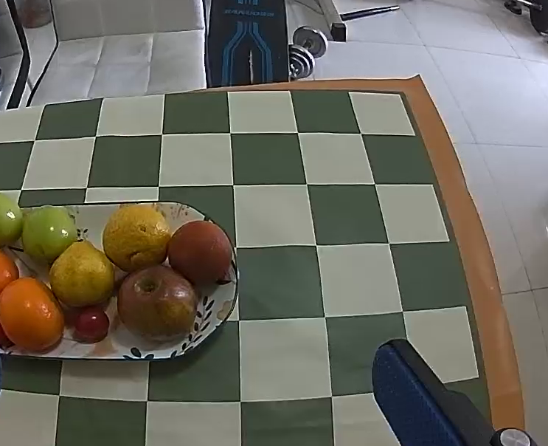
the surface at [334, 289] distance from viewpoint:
0.424 meters
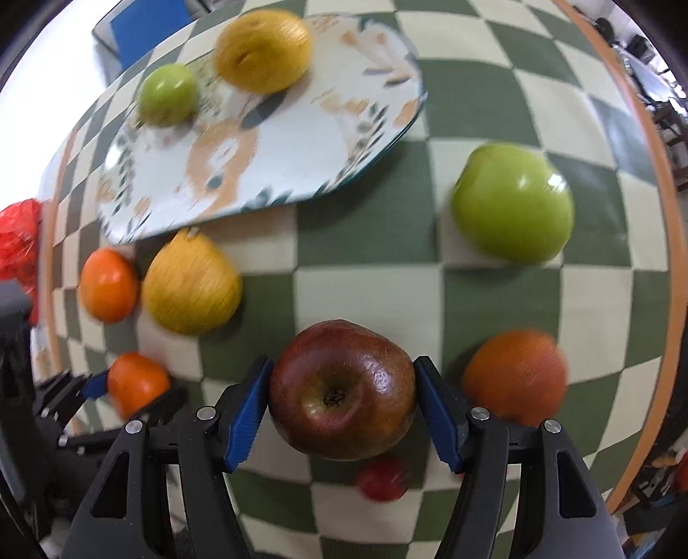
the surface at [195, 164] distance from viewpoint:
0.149 meters
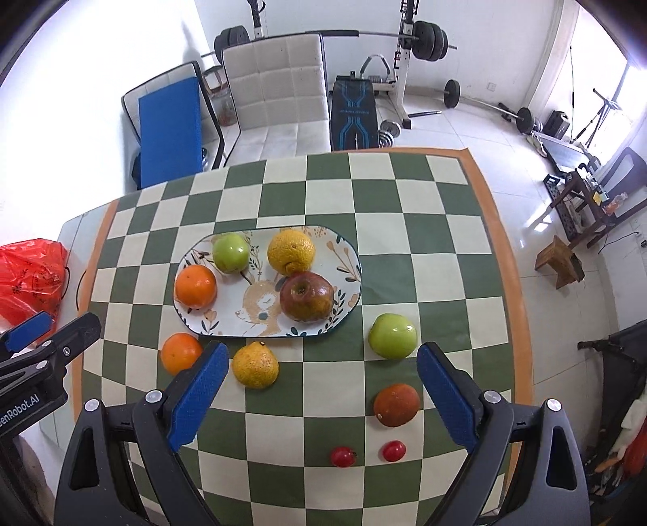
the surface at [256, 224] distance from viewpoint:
0.385 meters
